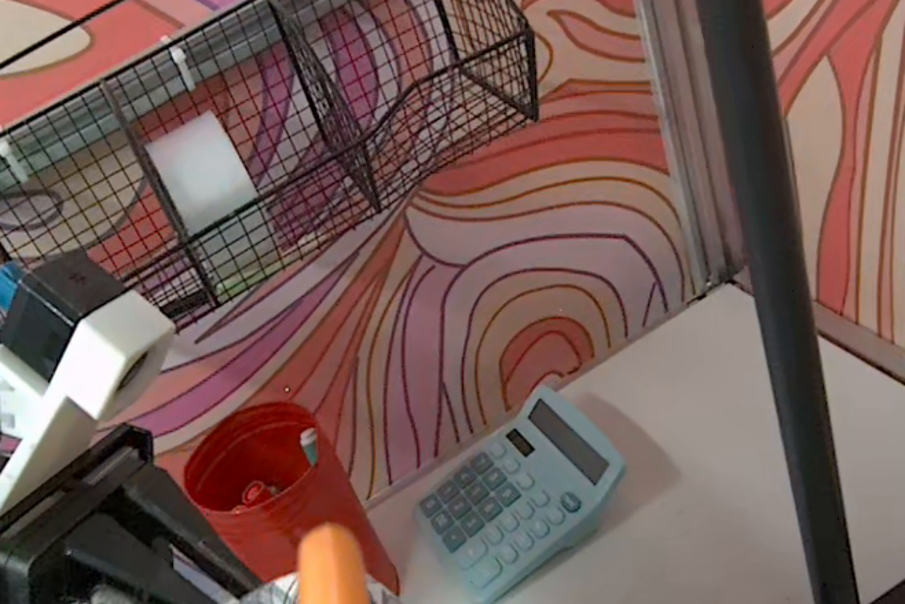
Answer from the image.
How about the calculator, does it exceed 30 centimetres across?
nope
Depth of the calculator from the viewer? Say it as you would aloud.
seventy centimetres
